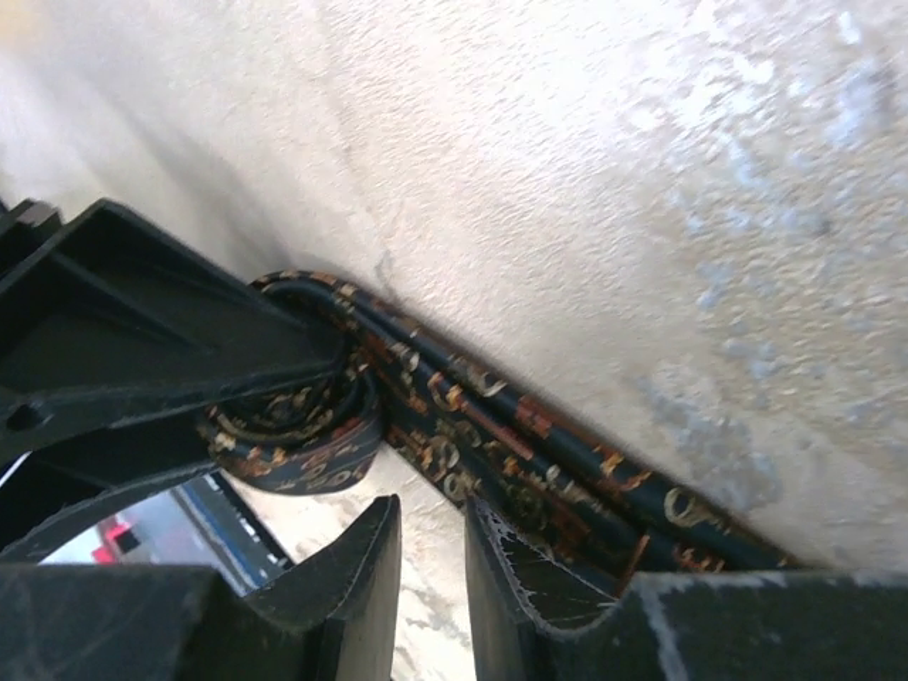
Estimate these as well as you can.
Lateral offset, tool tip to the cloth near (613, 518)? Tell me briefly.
Estimate: 4.0 centimetres right.

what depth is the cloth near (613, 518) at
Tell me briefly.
Estimated at 13.1 centimetres.

